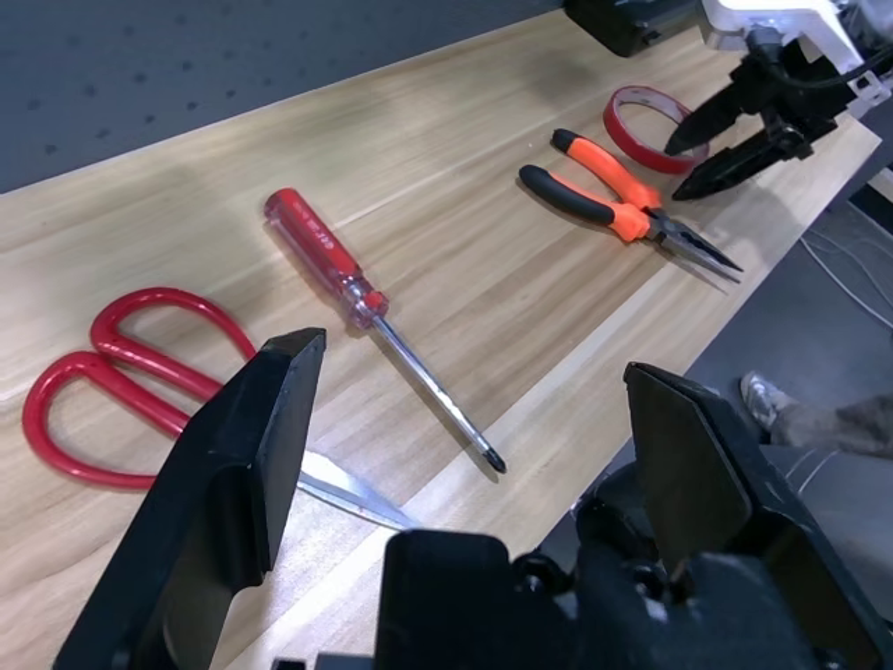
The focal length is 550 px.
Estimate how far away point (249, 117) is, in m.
0.34
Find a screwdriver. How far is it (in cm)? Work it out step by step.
Pixel: (293, 219)
Endpoints: (272, 194), (504, 471)
Span in the image = √((504 - 272)² + (471 - 194)²) = 361 px
Actual span ≈ 18.4 cm
Distance from the camera = focal length · actual span / span in the image = 550 · 18.4 / 361 = 28.0 cm
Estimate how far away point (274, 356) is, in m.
0.10
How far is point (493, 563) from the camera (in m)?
0.06
